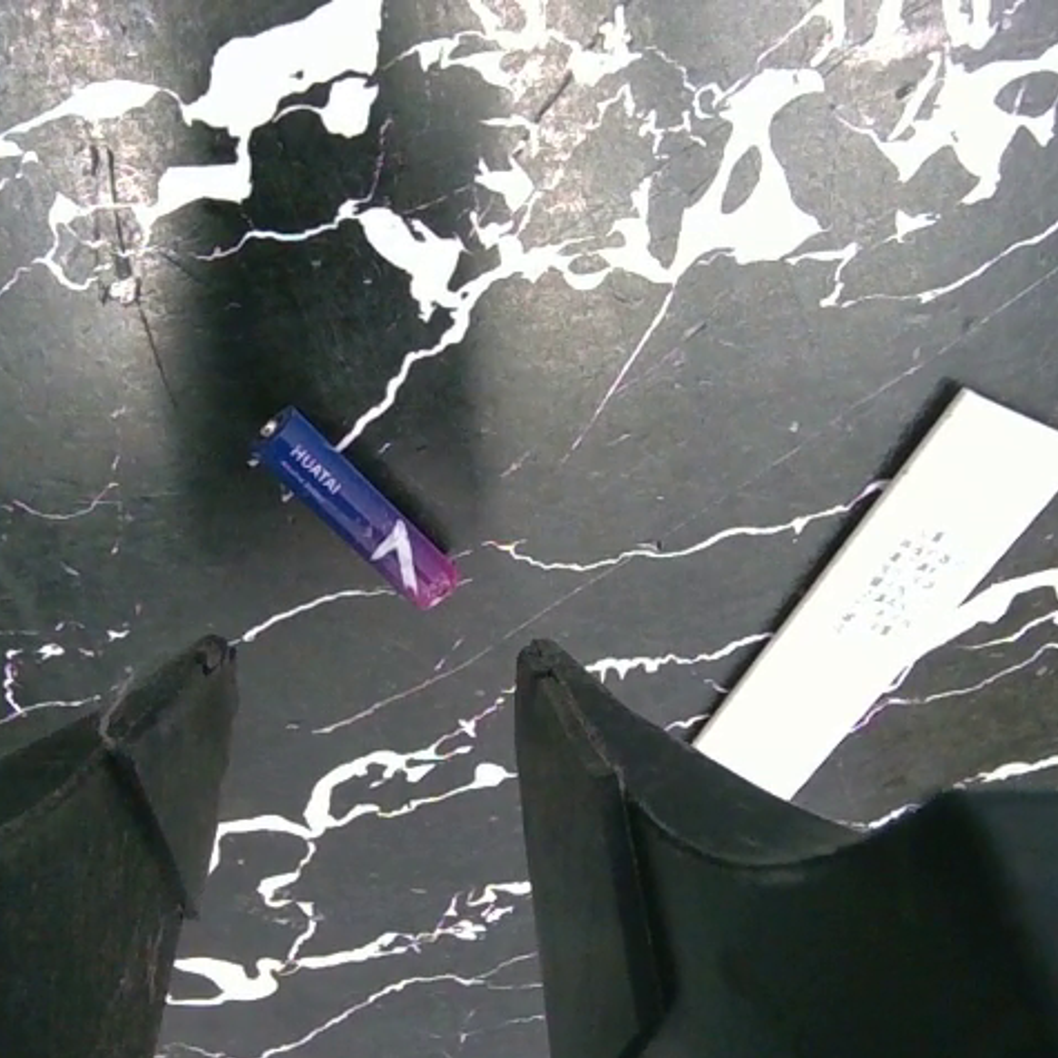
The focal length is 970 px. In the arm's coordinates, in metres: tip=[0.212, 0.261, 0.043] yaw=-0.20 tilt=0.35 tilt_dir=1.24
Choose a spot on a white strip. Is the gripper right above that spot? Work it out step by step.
White strip: pixel (976, 484)
Spot straight below the gripper: (364, 556)
Error right in the picture ≈ 0.109 m
Error up in the picture ≈ 0.014 m
Picture right, in the arm's axes = (cos(yaw), sin(yaw)) = (cos(-0.20), sin(-0.20)) = (0.980, -0.199)
Picture up, in the arm's axes = (-sin(yaw), cos(yaw)) = (0.199, 0.980)
Move = error right × picture right + error up × picture up = 0.109 × (0.980, -0.199) + 0.014 × (0.199, 0.980) = (0.110, -0.008) m
Target = tip + move = (0.212, 0.261) + (0.110, -0.008) = (0.322, 0.253) m
Distance to move = √(0.110² + (-0.008)²) = 0.110 m
Lined up (within 0.02 m)? 0.110 ≥ 0.02, so no
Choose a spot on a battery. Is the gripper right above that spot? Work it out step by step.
Battery: pixel (295, 455)
Spot straight below the gripper: (364, 556)
Error right in the picture ≈ -0.011 m
Error up in the picture ≈ 0.025 m
Picture right, in the arm's axes = (cos(yaw), sin(yaw)) = (cos(-0.20), sin(-0.20)) = (0.980, -0.199)
Picture up, in the arm's axes = (-sin(yaw), cos(yaw)) = (0.199, 0.980)
Move = error right × picture right + error up × picture up = -0.011 × (0.980, -0.199) + 0.025 × (0.199, 0.980) = (-0.006, 0.027) m
Target = tip + move = (0.212, 0.261) + (-0.006, 0.027) = (0.206, 0.288) m
Distance to move = √((-0.006)² + 0.027²) = 0.028 m
Lined up (within 0.02 m)? 0.028 ≥ 0.02, so no
